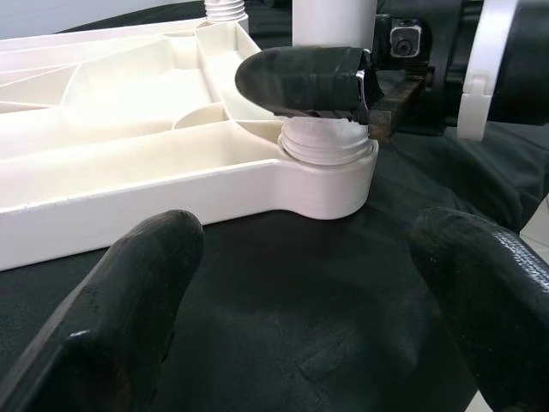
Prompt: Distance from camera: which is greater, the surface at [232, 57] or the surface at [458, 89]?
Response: The surface at [232, 57]

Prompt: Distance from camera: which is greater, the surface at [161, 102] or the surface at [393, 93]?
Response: The surface at [161, 102]

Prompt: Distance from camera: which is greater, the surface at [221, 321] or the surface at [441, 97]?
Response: The surface at [221, 321]

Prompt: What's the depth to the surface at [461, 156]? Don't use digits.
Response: Twenty-three centimetres

